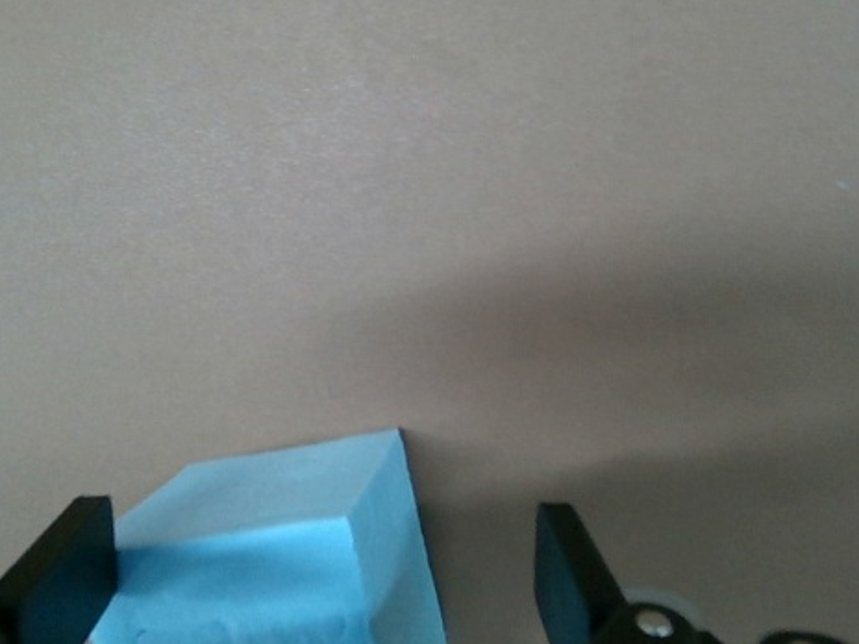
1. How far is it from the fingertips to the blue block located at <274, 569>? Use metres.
0.032 m
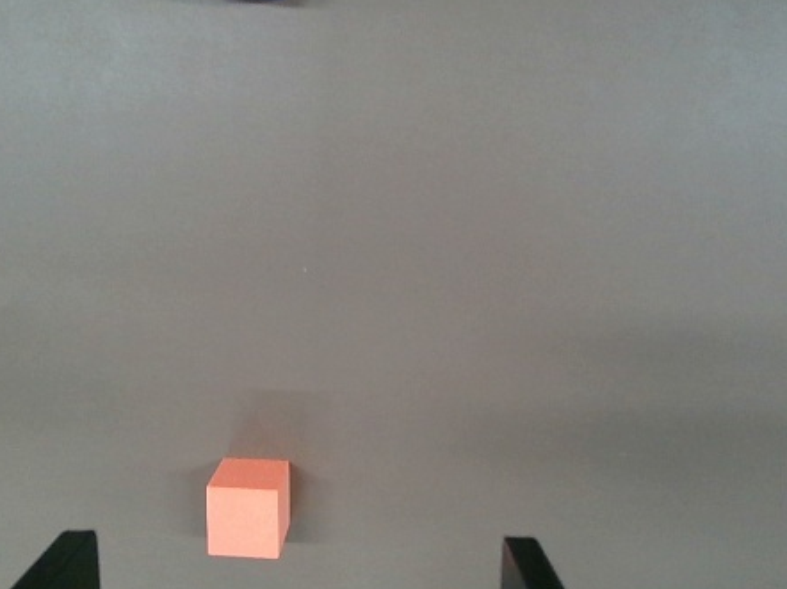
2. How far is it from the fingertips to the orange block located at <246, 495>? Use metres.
0.426 m
